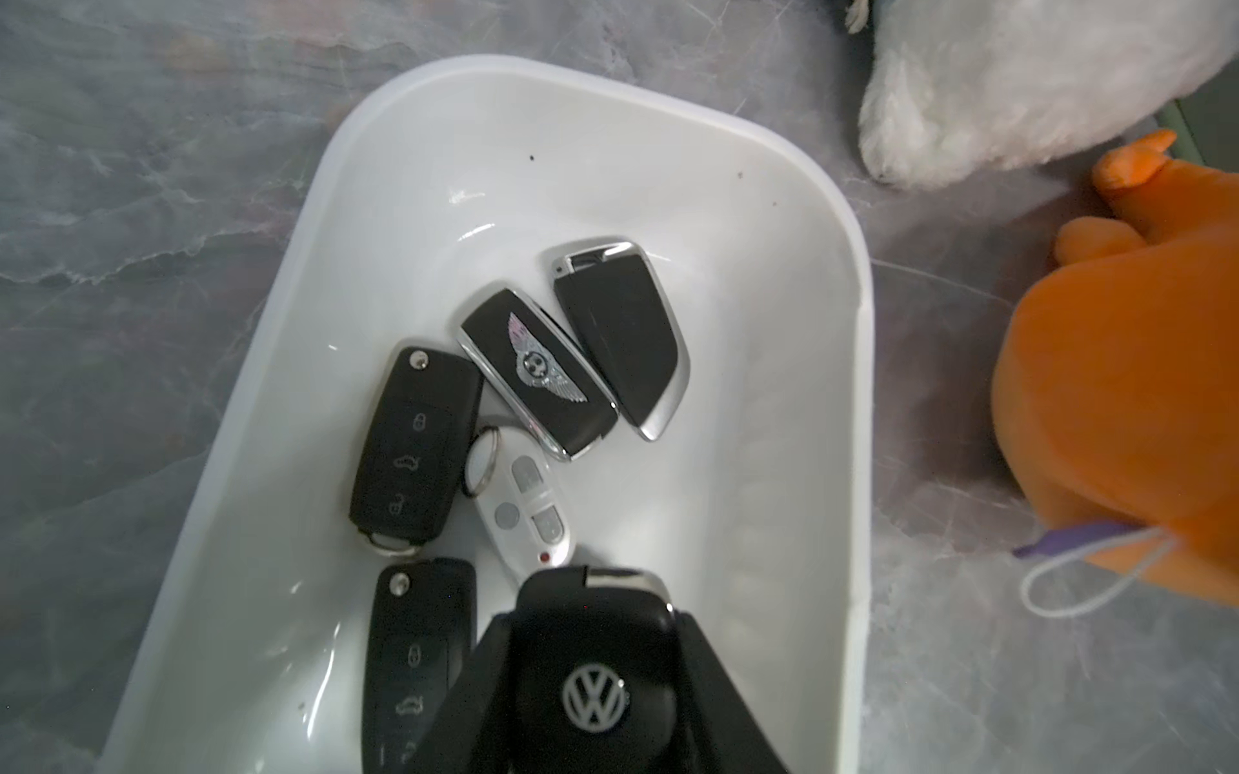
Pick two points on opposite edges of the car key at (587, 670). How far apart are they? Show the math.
Actual span ≈ 3.0 cm
Edge pixels: (510, 670), (679, 670)
Span in the image = 679 - 510 = 169 px
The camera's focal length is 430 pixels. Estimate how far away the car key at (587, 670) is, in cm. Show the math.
Distance = focal length * actual span / span in the image = 430 * 3.0 / 169 = 7.6 cm
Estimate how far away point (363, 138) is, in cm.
12.8
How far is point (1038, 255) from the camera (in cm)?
22.8
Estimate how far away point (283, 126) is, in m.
0.193
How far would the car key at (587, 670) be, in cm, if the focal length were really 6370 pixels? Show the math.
Distance = focal length * actual span / span in the image = 6370 * 3.0 / 169 = 113.1 cm
